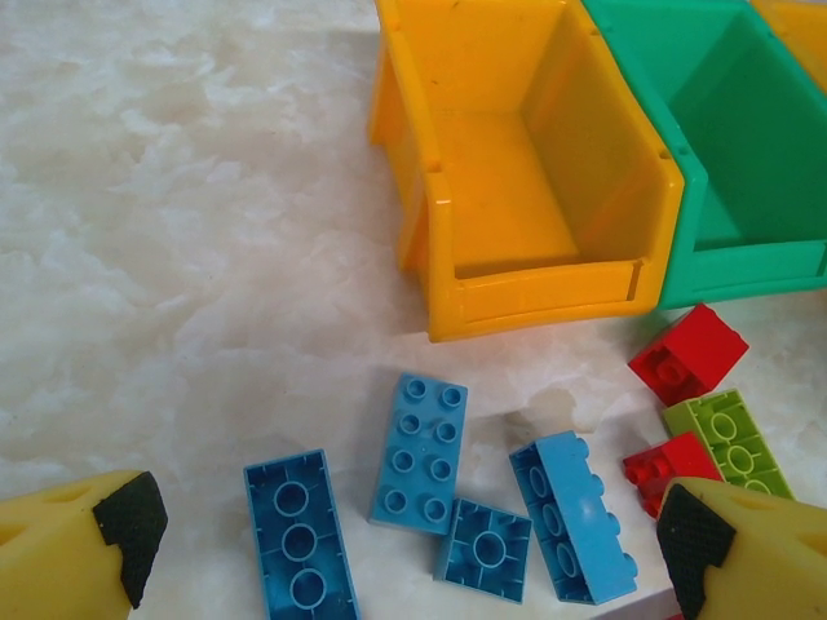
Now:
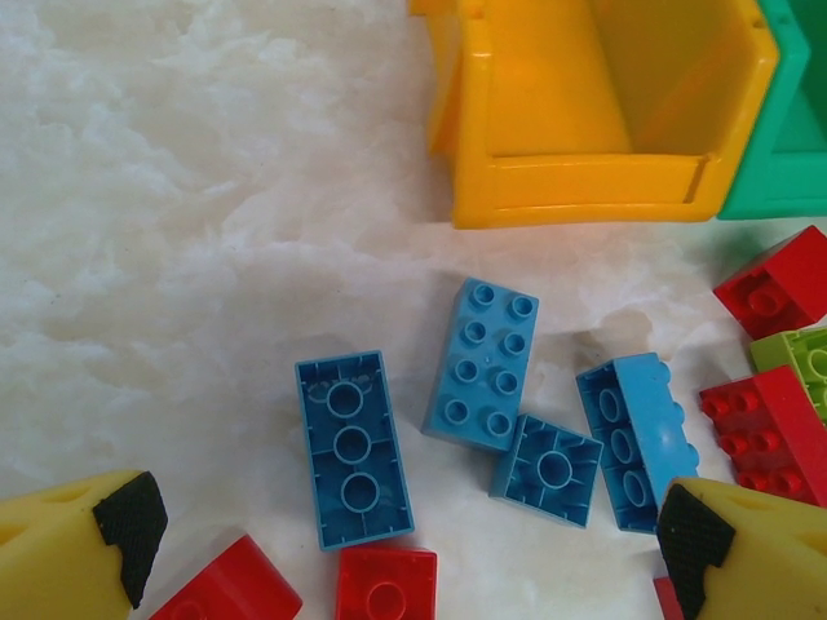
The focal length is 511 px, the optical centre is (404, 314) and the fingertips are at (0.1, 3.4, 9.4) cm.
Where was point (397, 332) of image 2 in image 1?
[341, 426]
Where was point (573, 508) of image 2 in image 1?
[510, 584]
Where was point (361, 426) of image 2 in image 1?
[307, 523]
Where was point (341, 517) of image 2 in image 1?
[291, 615]
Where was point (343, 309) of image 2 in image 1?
[289, 408]
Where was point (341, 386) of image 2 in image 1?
[288, 486]
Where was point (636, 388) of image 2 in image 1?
[557, 465]
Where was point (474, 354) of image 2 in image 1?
[410, 445]
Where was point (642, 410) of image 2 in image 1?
[564, 485]
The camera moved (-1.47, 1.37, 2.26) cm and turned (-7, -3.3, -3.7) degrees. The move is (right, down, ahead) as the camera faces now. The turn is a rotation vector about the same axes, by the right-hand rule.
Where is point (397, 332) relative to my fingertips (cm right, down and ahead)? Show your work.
In image 1: (341, 426)
Lens distortion: small
Corrected for the turn = (341, 426) rotated by (7, 3.3, 3.7) degrees = (367, 358)
Parallax in x = 367 - 397 = -30 px
Pixels from centre = 367 - 404 = -37 px
Depth = (focal length * move right - pixels from centre * move ahead) / parallax = (511 * (-1.47) - (-37) * 2.26) / (-30) = (-751.17 - (-83.62)) / (-30) = -667.55 / (-30) = 22.3 cm
Right of the camera = (x - centre x) * depth / focal length = (397 - 404) * 22.3 / 511 = -0.3 cm
Down from the camera = (y - centre y) * depth / focal length = (332 - 314) * 22.3 / 511 = 0.8 cm
From the fingertips = (right, down, depth) - fingertips = (-0.3, 0.8, 22.3) - (0.1, 3.4, 9.4) = (-0.4, -2.6, 12.9) cm
Would closing now pinch that exact spot? no
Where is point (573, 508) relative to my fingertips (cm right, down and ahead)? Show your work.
In image 1: (510, 584)
Lens distortion: small
Corrected for the turn = (510, 584) rotated by (7, 3.3, 3.7) degrees = (519, 518)
Parallax in x = 519 - 573 = -54 px
Pixels from centre = 519 - 404 = 115 px
Depth = (focal length * move right - pixels from centre * move ahead) / parallax = (511 * (-1.47) - 115 * 2.26) / (-54) = (-751.17 - 259.9) / (-54) = -1011.07 / (-54) = 18.7 cm
Right of the camera = (x - centre x) * depth / focal length = (573 - 404) * 18.7 / 511 = 6.2 cm
Down from the camera = (y - centre y) * depth / focal length = (508 - 314) * 18.7 / 511 = 7.1 cm
From the fingertips = (right, down, depth) - fingertips = (6.2, 7.1, 18.7) - (0.1, 3.4, 9.4) = (6.1, 3.7, 9.3) cm
Would closing now pinch that exact spot? no
